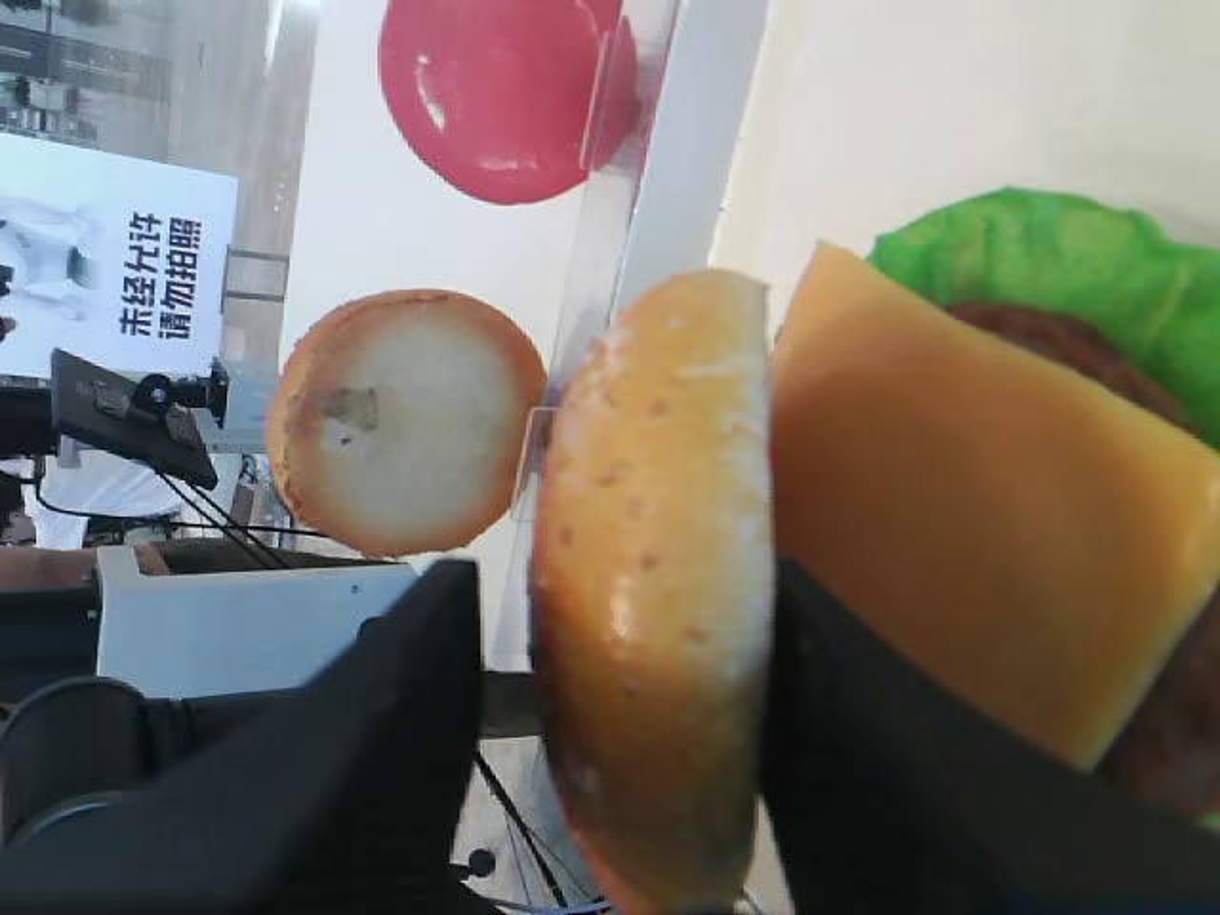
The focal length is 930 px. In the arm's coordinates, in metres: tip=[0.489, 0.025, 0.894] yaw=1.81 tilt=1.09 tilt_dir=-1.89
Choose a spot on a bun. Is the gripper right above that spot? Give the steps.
Bun: pixel (408, 395)
Going straight down, the gripper lands at: (887, 605)
Offset right in the image: about -0.186 m
Offset up in the image: about 0.056 m
Image right, in the arm's axes = (cos(yaw), sin(yaw)) = (cos(1.81), sin(1.81)) = (-0.237, 0.972)
Image up, in the arm's axes = (-sin(yaw), cos(yaw)) = (-0.972, -0.237)
Move = offset right * image right + offset up * image up = -0.186 * (-0.237, 0.972) + 0.056 * (-0.972, -0.237) = (-0.010, -0.194) m
New position = tip + move = (0.489, 0.025) + (-0.010, -0.194) = (0.479, -0.169) m
Distance to move = sqrt((-0.010)^2 + (-0.194)^2) = 0.194 m
Lined up (within 0.02 m)? 0.194 >= 0.02, so no
